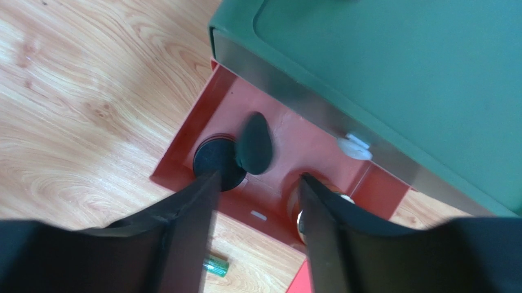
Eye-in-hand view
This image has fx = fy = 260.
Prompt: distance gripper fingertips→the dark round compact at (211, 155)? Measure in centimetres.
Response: Estimated at 7.9cm.

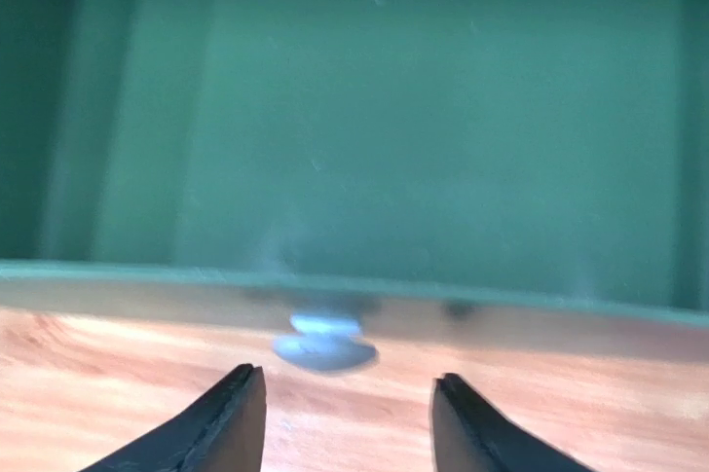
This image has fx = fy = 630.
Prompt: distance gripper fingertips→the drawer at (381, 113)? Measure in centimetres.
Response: Estimated at 7.5cm.

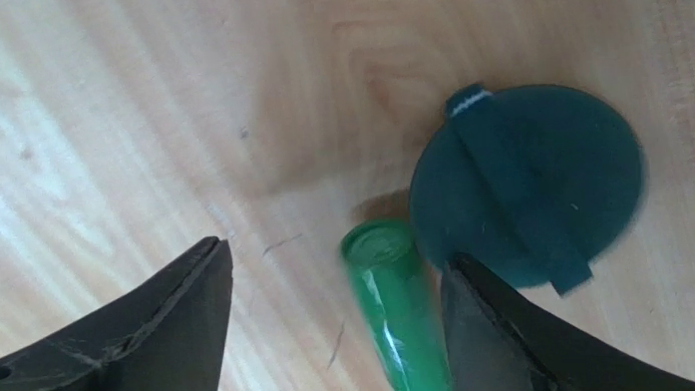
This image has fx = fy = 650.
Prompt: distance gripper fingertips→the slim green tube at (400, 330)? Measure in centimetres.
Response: Estimated at 2.6cm.

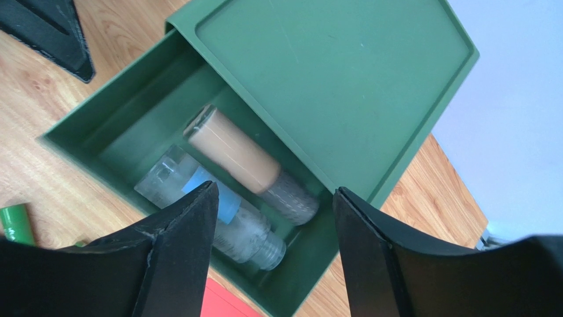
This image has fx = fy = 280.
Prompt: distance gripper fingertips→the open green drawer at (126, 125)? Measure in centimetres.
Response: Estimated at 13.0cm.

